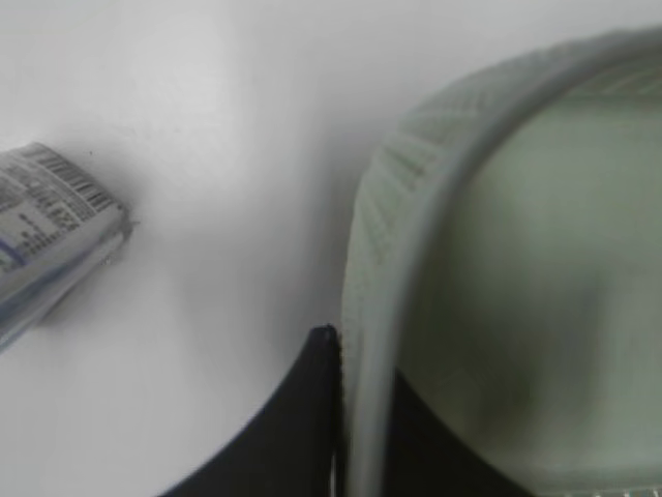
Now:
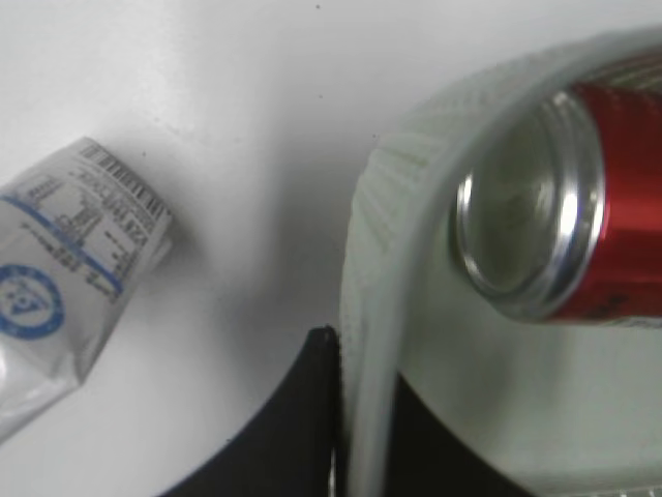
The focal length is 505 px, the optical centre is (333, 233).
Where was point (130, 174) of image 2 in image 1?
[77, 172]
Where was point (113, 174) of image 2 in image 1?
[52, 170]
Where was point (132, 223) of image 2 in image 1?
[61, 210]
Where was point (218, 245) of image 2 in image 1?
[172, 235]
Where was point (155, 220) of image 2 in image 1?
[97, 211]
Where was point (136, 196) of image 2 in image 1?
[75, 189]
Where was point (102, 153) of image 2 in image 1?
[49, 154]
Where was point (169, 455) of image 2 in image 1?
[151, 449]
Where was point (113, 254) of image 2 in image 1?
[23, 232]
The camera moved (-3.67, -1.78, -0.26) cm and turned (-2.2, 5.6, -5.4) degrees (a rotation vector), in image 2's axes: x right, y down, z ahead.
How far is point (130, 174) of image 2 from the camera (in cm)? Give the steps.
Same point in image 1: (77, 172)
Lens distortion: small
Corrected for the turn = (77, 172) rotated by (2.2, -5.6, 5.4) degrees = (18, 120)
Parallax in x = 18 − 130 = -112 px
Pixels from centre = 18 − 333 = -315 px
Depth = (focal length × move right − pixels from centre × move ahead) ÷ parallax = (505 × (-3.67) − (-315) × (-0.26)) ÷ (-112) = (-1853.35 − 81.9) ÷ (-112) = -1935.25 ÷ (-112) = 17.3 cm
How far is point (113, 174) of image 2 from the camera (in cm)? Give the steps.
Same point in image 1: (52, 170)
Lens distortion: small
Corrected for the turn = (52, 170) rotated by (2.2, -5.6, 5.4) degrees = (-10, 115)
Parallax in x = -10 − 113 = -123 px
Pixels from centre = -10 − 333 = -343 px
Depth = (focal length × move right − pixels from centre × move ahead) ÷ parallax = (505 × (-3.67) − (-343) × (-0.26)) ÷ (-123) = (-1853.35 − 89.18) ÷ (-123) = -1942.53 ÷ (-123) = 15.8 cm
